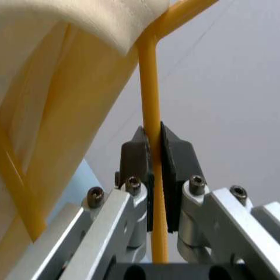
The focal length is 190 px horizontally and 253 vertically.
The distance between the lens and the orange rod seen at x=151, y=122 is 123 mm.
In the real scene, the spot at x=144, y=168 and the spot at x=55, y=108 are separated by 74 mm, point to point.
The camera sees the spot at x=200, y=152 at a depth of 543 mm.
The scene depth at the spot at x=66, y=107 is 130 mm.
